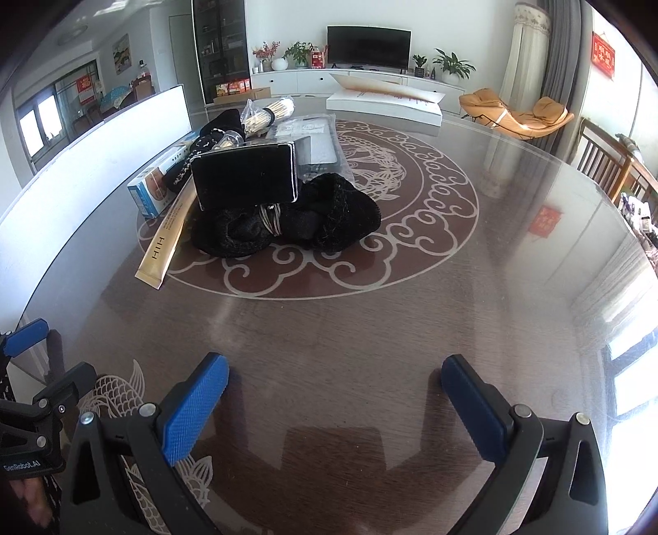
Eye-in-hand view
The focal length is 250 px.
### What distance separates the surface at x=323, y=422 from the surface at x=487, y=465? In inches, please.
About 3.3 inches

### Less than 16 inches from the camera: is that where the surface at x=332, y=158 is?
Yep

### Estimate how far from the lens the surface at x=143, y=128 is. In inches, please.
About 10.0 inches

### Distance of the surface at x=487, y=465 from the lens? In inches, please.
About 3.1 inches

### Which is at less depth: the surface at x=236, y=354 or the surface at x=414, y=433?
The surface at x=414, y=433

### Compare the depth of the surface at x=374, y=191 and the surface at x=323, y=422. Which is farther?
The surface at x=374, y=191

